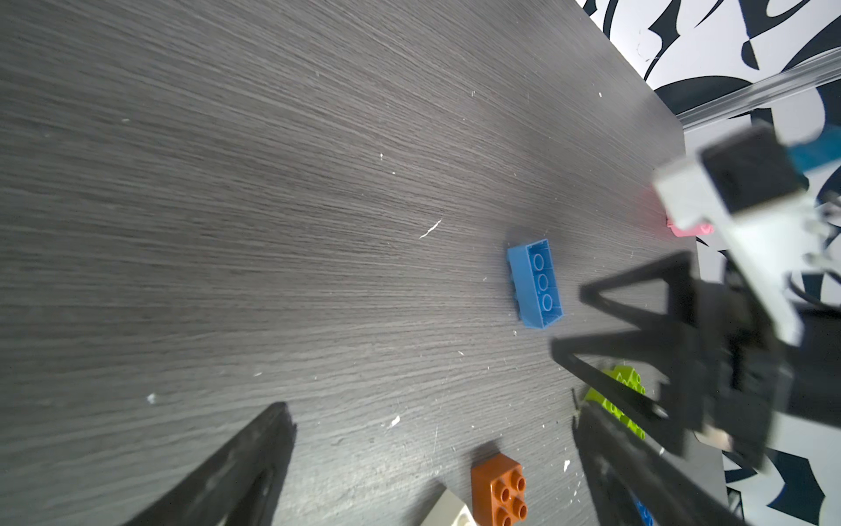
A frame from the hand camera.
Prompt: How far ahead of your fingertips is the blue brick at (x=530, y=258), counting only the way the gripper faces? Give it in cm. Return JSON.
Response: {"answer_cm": 14.4}

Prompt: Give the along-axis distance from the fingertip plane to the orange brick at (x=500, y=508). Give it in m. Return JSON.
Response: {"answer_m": 0.039}

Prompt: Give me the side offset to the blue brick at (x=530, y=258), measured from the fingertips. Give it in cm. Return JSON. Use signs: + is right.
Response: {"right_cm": 8.1}

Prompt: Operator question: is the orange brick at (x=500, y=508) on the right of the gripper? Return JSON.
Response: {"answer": true}

